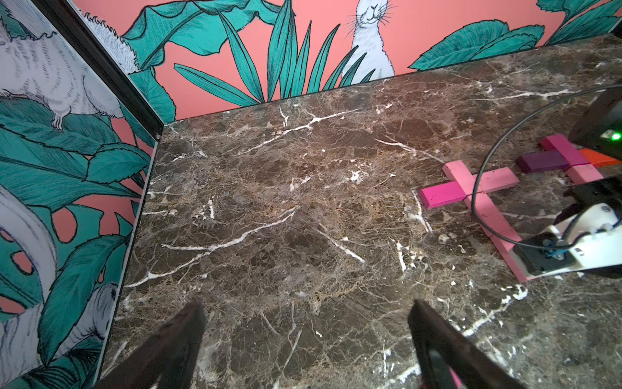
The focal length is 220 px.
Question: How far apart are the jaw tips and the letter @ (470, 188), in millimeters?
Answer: 363 mm

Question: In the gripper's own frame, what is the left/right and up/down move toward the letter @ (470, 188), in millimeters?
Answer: right: 261 mm, down: 67 mm

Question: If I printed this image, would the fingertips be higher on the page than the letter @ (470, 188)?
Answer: no

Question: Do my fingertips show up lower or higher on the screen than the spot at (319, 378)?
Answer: higher

